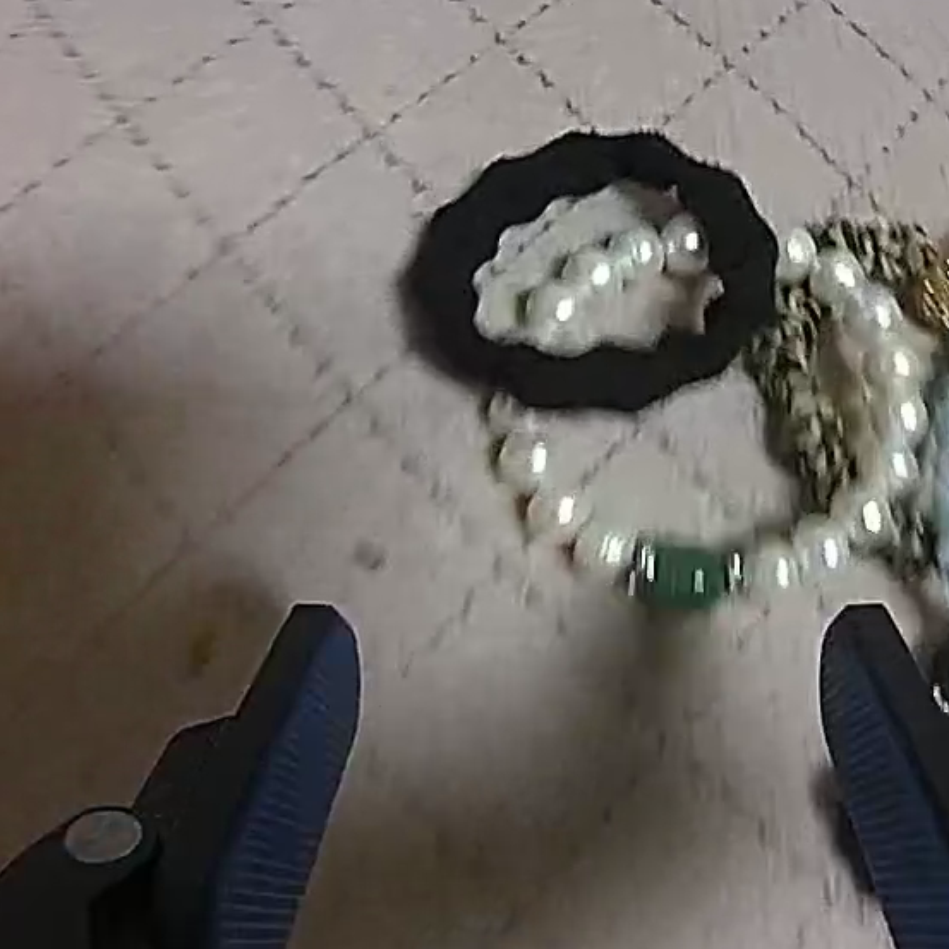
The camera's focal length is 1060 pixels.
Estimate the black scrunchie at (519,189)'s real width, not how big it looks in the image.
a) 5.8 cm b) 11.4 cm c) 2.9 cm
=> a
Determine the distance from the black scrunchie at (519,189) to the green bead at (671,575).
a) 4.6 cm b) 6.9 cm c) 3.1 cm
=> b
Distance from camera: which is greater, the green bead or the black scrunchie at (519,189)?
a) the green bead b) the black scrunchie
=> b
